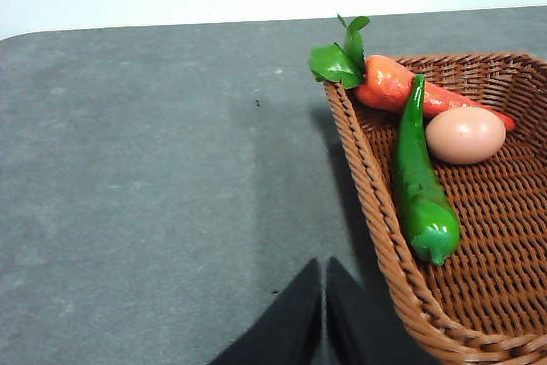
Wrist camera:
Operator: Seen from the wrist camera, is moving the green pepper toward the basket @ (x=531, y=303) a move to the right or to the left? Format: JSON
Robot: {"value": "right"}
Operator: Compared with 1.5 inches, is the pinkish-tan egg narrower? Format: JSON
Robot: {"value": false}
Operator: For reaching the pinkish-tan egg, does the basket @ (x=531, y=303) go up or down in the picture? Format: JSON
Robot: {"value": "up"}
